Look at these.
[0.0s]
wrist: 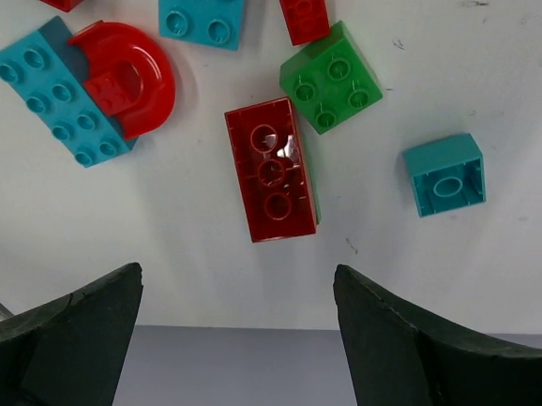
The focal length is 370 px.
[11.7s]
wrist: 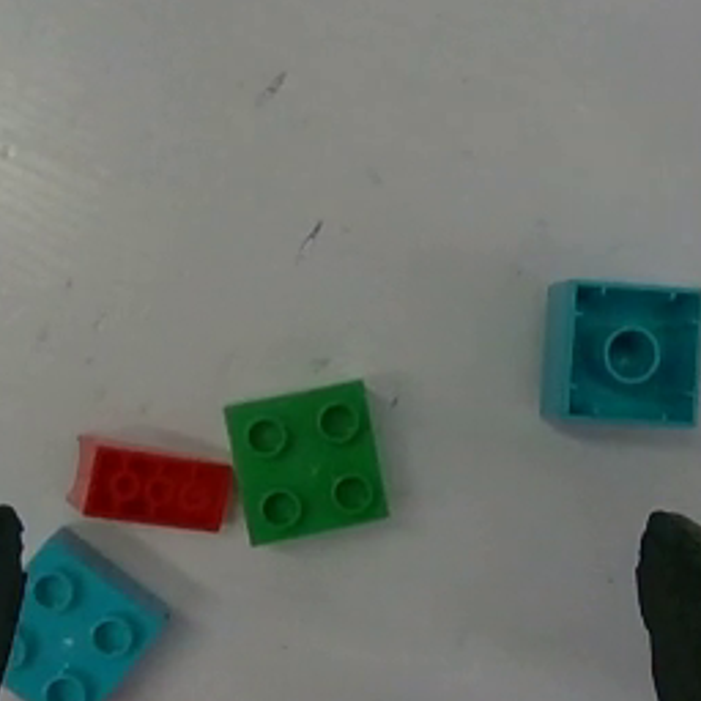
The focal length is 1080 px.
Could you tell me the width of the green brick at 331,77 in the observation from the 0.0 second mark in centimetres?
3.1 centimeters
